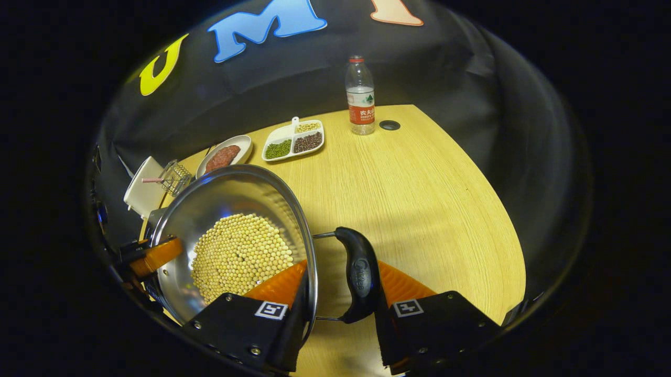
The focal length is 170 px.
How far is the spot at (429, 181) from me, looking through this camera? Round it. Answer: About 26 cm
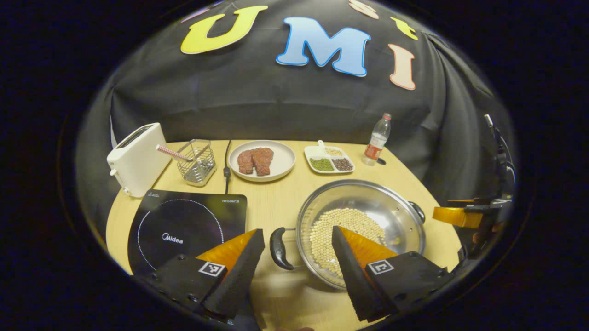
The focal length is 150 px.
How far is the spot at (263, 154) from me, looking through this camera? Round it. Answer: About 47 cm
